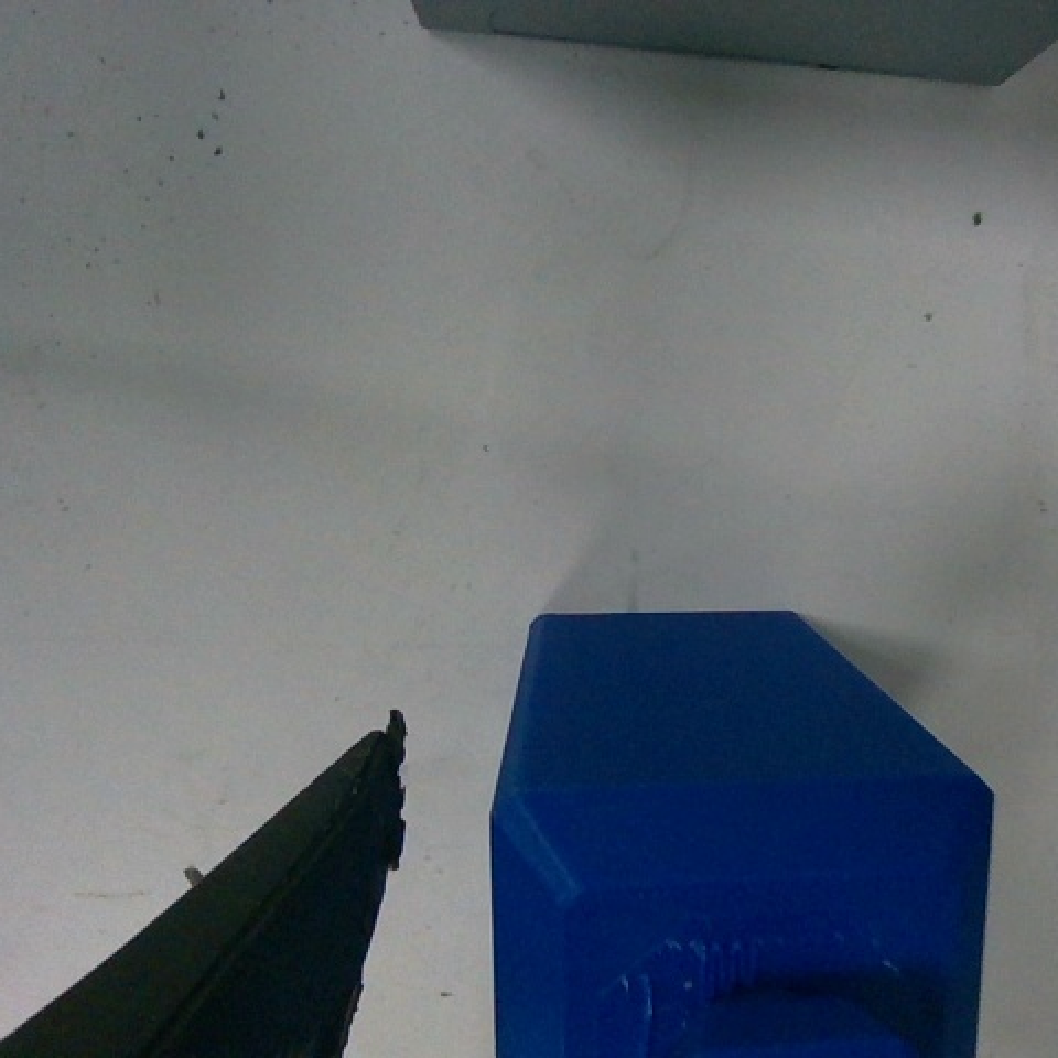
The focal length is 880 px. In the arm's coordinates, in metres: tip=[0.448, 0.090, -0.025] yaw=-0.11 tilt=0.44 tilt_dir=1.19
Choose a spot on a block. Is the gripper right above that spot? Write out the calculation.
Block: pixel (730, 818)
Going straight down, the gripper lands at: (722, 736)
Gap right in the picture ≈ -0.004 m
Gap up in the picture ≈ 0.001 m
Picture right, in the arm's axes = (cos(yaw), sin(yaw)) = (cos(-0.11), sin(-0.11)) = (0.994, -0.110)
Picture up, in the arm's axes = (-sin(yaw), cos(yaw)) = (0.110, 0.994)
Move = gap right × picture right + gap up × picture up = -0.004 × (0.994, -0.110) + 0.001 × (0.110, 0.994) = (-0.004, 0.001) m
Target = tip + move = (0.448, 0.090) + (-0.004, 0.001) = (0.444, 0.091) m
Distance to move = √((-0.004)² + 0.001²) = 0.004 m
Lined up (within 0.02 m)? 0.004 < 0.02, so yes
